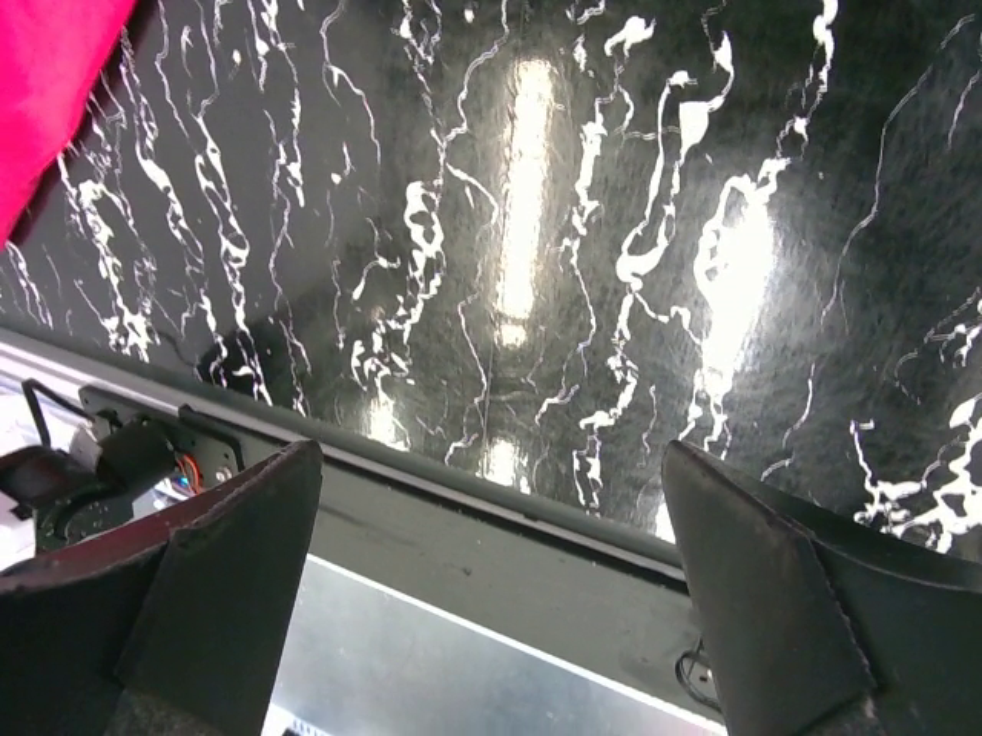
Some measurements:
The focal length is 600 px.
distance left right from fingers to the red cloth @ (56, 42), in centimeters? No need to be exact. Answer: Around 29 cm left.
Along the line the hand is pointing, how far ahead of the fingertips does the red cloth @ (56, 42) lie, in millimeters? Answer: Close to 339 mm.
